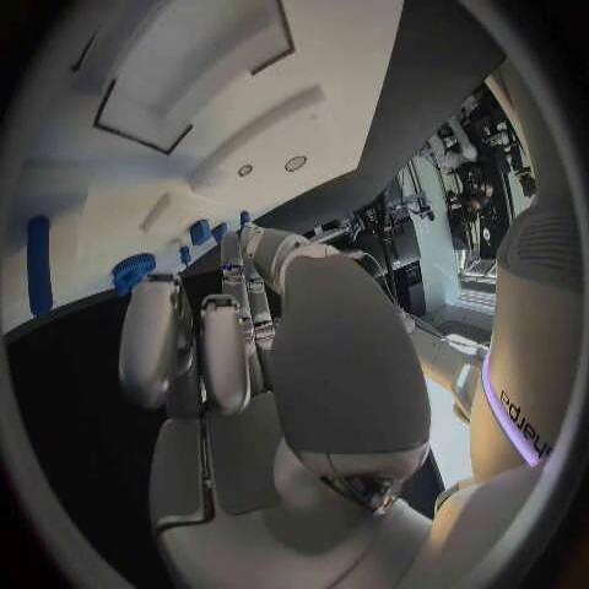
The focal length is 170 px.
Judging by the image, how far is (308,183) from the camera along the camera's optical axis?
0.206 m

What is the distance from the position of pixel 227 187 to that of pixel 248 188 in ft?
0.085

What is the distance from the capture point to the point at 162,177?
0.081 meters

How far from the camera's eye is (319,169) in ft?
0.596

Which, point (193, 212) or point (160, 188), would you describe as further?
point (193, 212)

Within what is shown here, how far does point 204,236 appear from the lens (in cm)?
16.2

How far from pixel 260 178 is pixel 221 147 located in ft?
0.201

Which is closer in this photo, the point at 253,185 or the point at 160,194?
the point at 160,194

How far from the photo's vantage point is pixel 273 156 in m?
0.119

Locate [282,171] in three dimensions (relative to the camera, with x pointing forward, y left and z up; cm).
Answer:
(14.9, 0.8, 10.0)

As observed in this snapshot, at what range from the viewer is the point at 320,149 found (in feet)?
0.454

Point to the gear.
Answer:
(131, 271)

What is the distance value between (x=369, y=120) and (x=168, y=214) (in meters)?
0.201

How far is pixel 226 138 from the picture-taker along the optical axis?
0.268ft

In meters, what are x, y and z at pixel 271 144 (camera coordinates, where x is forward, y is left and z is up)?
(0.104, 0.014, 0.090)

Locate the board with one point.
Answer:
(147, 161)

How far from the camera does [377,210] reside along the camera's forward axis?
57.2cm

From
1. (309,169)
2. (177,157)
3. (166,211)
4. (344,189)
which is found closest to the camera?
(177,157)

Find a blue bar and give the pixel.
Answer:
[39, 263]

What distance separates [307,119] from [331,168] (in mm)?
111
